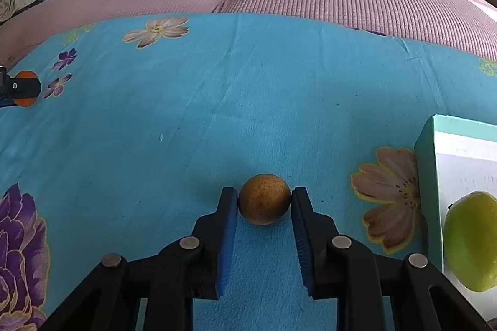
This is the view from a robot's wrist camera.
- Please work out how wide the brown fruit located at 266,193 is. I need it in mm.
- roughly 26 mm
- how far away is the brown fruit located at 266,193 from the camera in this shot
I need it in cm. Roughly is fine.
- Around 12 cm.
